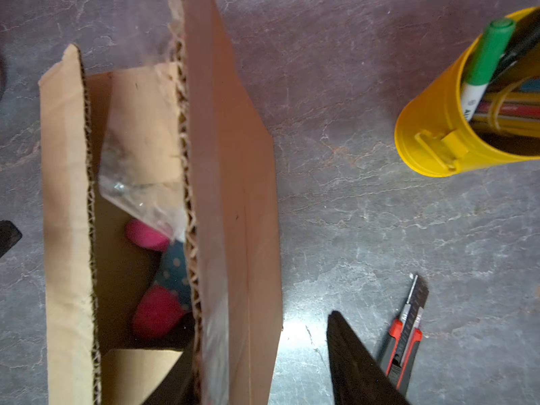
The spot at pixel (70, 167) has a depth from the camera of 0.12 metres.
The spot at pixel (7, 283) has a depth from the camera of 0.36 metres.
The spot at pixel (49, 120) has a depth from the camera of 0.12 metres.
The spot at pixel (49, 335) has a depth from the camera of 0.14 metres.
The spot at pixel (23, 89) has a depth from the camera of 0.35 metres.
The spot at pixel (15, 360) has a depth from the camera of 0.35 metres.
